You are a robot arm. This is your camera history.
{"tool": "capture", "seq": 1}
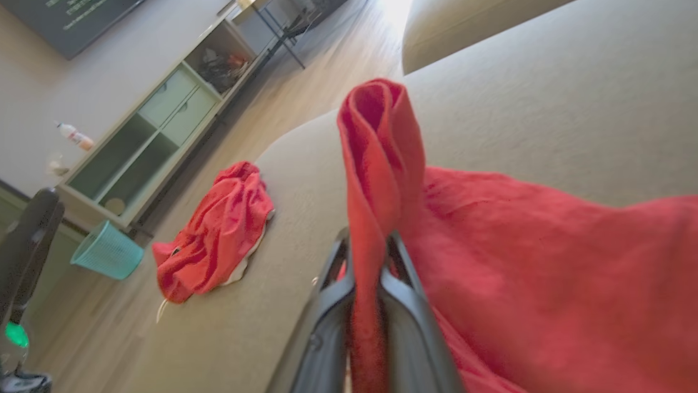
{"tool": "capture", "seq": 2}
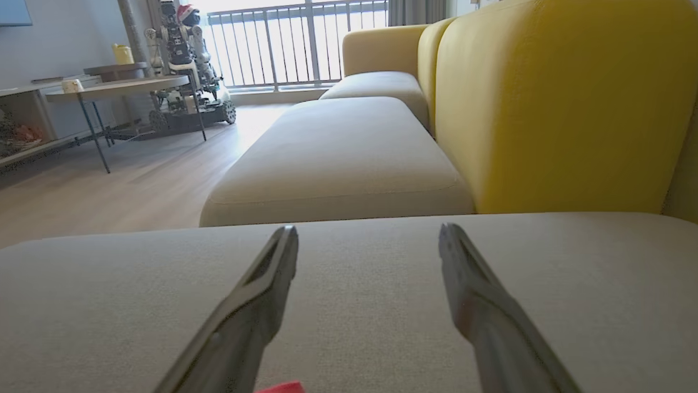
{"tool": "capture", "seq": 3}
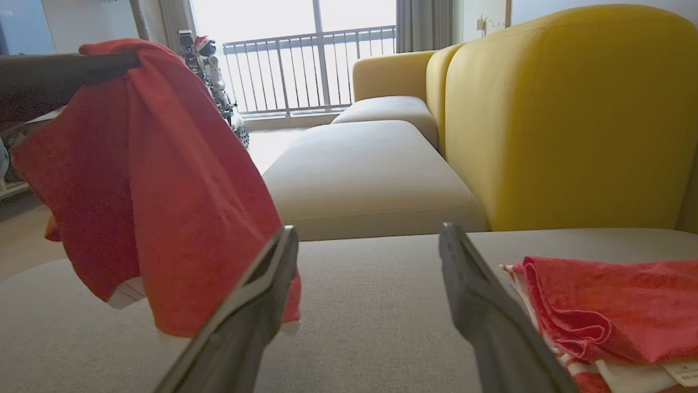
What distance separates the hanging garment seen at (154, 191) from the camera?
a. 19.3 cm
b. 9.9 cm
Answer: a
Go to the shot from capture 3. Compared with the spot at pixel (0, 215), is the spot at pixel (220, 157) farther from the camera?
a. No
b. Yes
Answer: a
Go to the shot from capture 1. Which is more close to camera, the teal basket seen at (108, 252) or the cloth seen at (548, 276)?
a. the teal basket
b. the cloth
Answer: b
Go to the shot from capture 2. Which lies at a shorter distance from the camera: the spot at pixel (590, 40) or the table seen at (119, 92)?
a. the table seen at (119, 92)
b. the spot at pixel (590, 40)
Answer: b
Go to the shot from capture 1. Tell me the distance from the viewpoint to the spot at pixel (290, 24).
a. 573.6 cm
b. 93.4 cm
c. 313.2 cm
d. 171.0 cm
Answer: c
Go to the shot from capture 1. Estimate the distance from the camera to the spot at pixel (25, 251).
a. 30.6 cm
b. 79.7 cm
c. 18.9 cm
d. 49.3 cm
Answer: c
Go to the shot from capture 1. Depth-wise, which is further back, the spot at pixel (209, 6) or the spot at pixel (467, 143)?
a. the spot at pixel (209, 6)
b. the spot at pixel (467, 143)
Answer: a
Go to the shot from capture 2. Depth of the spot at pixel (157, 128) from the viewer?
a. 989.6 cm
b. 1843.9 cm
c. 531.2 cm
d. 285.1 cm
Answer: d
